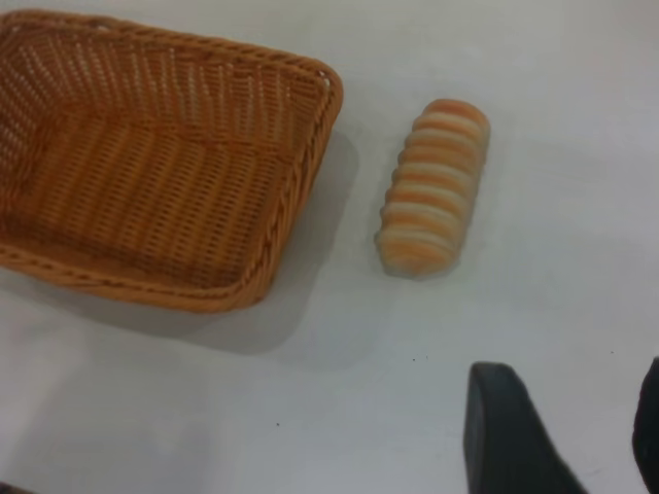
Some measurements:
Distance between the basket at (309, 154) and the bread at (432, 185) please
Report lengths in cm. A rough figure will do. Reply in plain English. 9 centimeters
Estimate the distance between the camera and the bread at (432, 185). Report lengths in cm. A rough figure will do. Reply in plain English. The depth is 45 centimeters.
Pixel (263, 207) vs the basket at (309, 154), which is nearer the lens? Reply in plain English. The basket at (309, 154) is in front.
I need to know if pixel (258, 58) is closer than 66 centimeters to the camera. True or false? True
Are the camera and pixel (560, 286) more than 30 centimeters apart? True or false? True
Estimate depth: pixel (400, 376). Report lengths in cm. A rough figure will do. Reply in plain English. I'd say 44 centimeters.
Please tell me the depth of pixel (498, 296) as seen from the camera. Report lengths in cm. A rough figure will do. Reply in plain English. 45 centimeters.
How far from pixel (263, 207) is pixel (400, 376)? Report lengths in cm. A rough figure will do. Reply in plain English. I'd say 17 centimeters.
